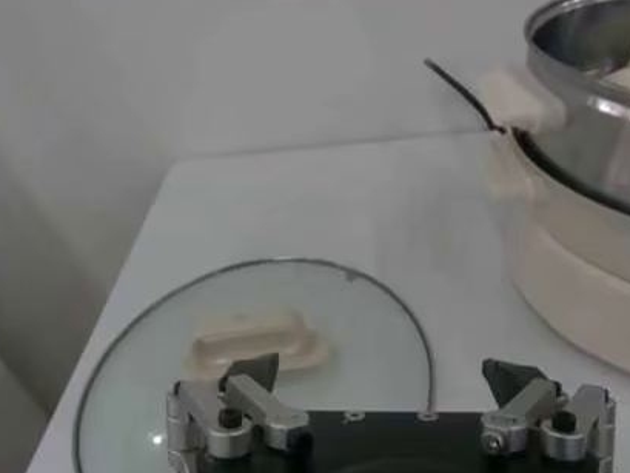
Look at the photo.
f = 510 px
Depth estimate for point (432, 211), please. Around 22.5 in.
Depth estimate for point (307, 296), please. Around 18.9 in.
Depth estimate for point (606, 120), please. Around 11.7 in.
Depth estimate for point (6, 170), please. Around 28.7 in.
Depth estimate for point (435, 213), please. Around 22.4 in.
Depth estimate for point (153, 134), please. Around 27.6 in.
